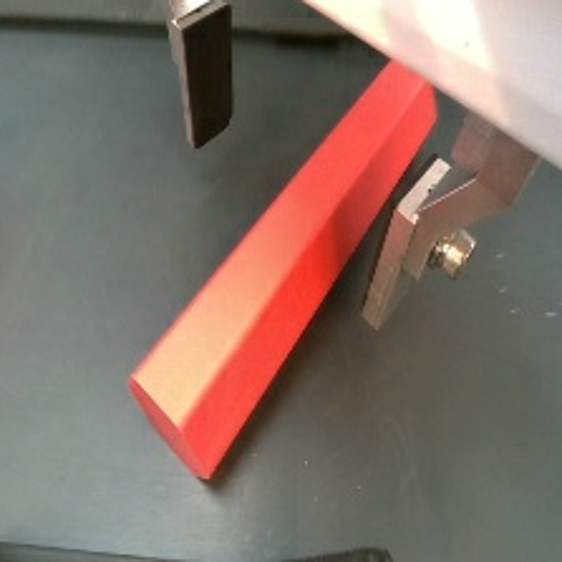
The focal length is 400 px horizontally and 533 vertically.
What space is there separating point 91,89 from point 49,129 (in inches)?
1.17

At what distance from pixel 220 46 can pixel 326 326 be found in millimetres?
85

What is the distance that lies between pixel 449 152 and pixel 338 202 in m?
0.089

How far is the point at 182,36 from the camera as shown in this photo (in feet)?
0.416

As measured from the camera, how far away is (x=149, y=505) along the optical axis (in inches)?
4.50

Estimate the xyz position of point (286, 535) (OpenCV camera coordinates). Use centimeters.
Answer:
(0.1, 5.5, 11.2)

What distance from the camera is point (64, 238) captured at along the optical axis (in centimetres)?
16.0

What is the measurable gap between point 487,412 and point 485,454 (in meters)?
0.012

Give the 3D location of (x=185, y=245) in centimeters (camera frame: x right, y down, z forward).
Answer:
(-3.9, -1.1, 16.0)

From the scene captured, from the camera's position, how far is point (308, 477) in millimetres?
120

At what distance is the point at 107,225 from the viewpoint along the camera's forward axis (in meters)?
0.164

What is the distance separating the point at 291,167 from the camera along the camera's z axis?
183 millimetres

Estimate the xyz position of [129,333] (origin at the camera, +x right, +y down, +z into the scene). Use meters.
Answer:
(-0.055, 0.014, 0.140)

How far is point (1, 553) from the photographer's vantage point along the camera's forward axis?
10.0 centimetres

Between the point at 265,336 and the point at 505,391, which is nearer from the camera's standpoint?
the point at 265,336

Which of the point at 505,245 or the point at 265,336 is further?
the point at 505,245

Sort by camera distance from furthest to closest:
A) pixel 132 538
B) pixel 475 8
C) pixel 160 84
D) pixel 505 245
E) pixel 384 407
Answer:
pixel 160 84, pixel 505 245, pixel 384 407, pixel 132 538, pixel 475 8

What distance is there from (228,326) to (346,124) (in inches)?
3.12

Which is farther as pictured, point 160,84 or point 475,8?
point 160,84

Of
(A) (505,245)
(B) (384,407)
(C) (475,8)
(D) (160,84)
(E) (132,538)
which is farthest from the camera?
(D) (160,84)

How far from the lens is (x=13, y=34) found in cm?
23.1

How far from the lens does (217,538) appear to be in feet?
0.365

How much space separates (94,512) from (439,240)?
11.5 centimetres
